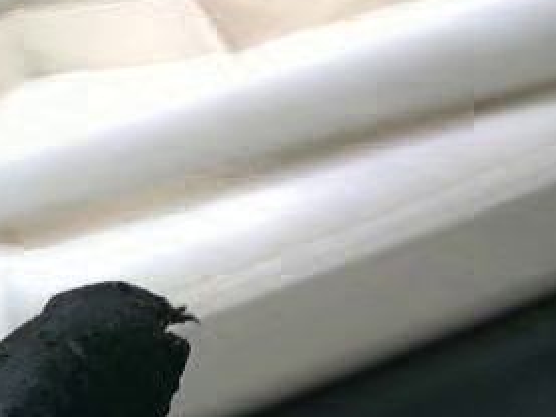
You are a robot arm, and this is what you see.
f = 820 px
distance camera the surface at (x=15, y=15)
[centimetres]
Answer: 37.5 cm
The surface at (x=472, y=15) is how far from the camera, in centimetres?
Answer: 18.7 cm
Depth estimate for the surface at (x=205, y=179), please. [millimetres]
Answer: 199 mm
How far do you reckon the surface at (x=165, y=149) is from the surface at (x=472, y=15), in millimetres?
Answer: 78 mm
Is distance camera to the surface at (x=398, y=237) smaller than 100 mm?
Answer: no
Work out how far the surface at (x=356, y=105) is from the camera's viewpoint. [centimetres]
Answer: 19.5 cm
